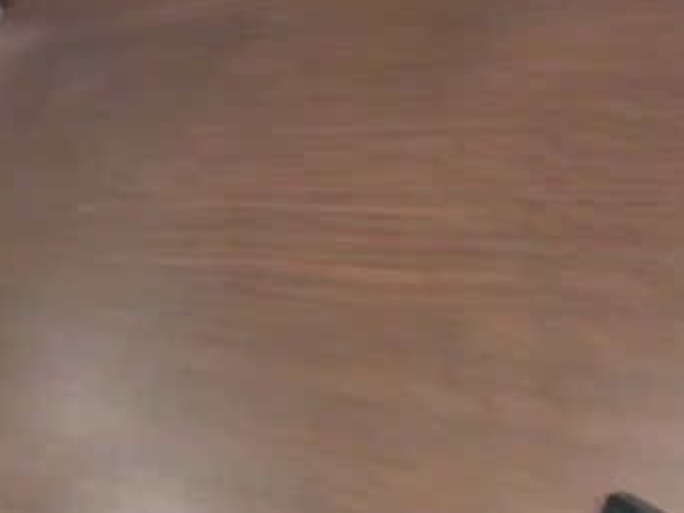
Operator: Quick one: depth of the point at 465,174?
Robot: Close to 0.21 m.
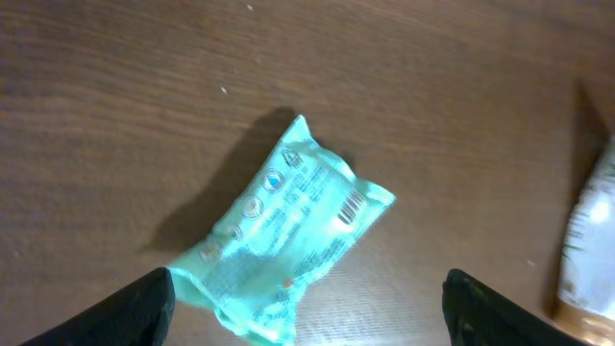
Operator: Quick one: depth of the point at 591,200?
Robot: Close to 0.32 m.
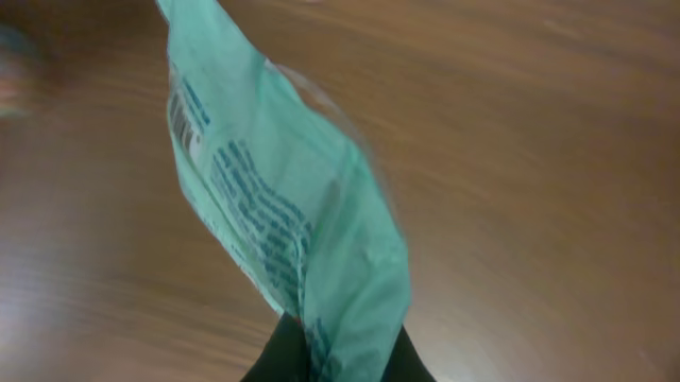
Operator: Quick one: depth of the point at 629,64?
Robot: Close to 0.28 m.
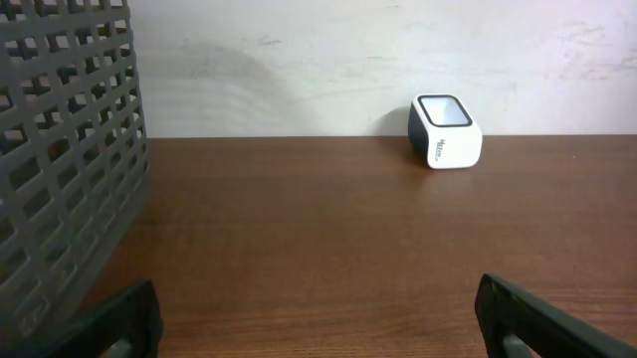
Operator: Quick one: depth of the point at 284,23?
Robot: Close to 0.54 m.
